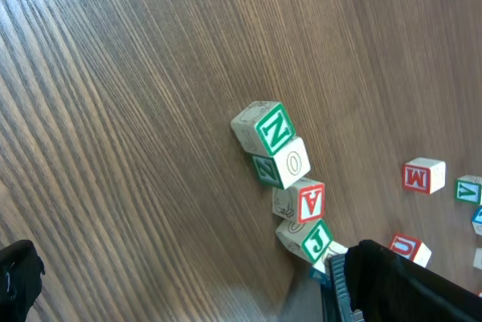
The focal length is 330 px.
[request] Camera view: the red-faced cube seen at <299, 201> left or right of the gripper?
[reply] Right.
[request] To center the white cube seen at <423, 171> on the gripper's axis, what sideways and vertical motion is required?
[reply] 24.6cm right and 11.0cm down.
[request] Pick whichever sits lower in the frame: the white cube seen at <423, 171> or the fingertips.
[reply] The fingertips.
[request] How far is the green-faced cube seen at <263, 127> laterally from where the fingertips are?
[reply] 4.5cm right.
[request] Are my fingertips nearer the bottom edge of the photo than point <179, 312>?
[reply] No.
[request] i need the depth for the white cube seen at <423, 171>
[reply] Approximately 35.2cm.
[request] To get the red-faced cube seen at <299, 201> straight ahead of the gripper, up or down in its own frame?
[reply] Down.
